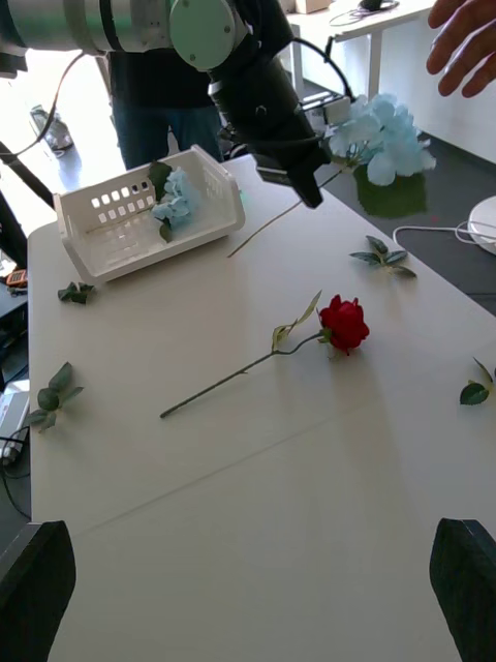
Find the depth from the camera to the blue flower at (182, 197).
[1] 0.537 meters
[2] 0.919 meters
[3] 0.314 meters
[2] 0.919 meters
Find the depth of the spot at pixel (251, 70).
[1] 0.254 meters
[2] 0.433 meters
[2] 0.433 meters
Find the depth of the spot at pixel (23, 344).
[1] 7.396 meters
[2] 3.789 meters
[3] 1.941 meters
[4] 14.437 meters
[3] 1.941 meters
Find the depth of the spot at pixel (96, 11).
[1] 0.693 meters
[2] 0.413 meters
[2] 0.413 meters
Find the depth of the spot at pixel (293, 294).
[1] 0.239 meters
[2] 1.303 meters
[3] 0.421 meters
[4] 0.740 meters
[4] 0.740 meters
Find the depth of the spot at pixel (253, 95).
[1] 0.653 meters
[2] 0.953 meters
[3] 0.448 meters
[3] 0.448 meters
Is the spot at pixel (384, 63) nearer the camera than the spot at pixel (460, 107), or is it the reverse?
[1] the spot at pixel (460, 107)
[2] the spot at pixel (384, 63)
[1] the spot at pixel (460, 107)
